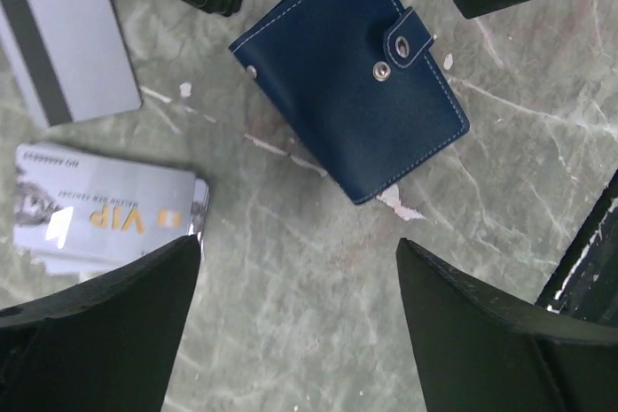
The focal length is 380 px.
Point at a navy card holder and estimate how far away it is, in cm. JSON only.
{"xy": [333, 53], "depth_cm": 18.5}
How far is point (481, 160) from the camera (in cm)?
22.7
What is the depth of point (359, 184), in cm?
20.2
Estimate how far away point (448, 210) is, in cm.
23.2
